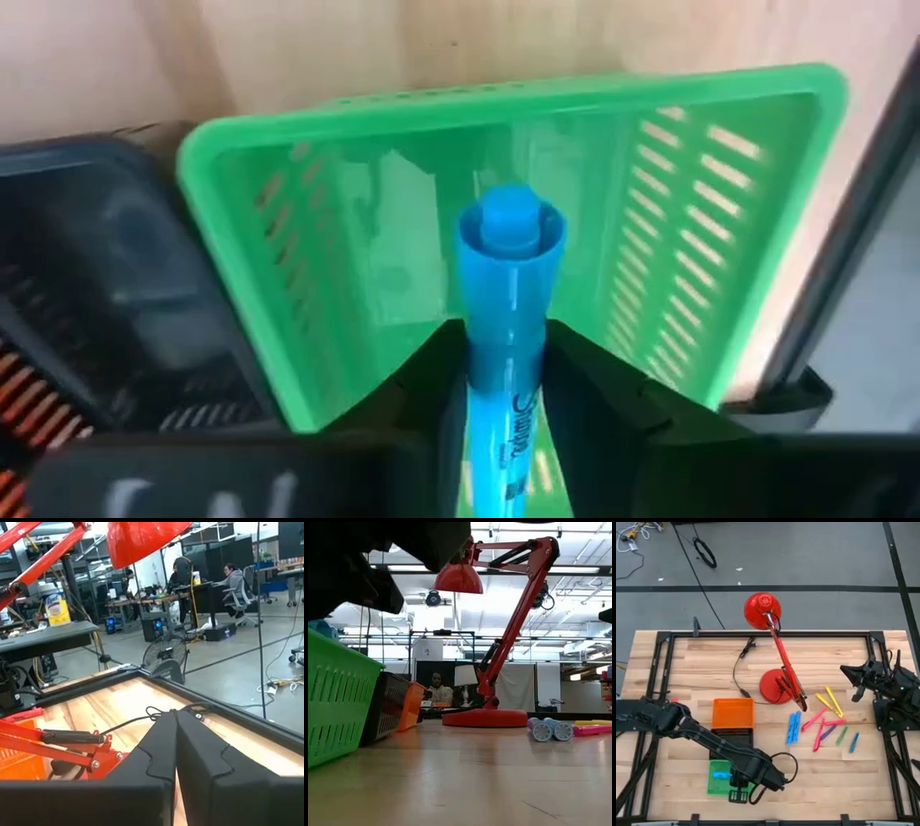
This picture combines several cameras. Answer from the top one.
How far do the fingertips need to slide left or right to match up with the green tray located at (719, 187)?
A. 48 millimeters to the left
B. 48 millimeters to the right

B

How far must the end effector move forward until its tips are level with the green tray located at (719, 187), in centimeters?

0.9 centimeters.

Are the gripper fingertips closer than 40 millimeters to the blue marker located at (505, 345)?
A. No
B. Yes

B

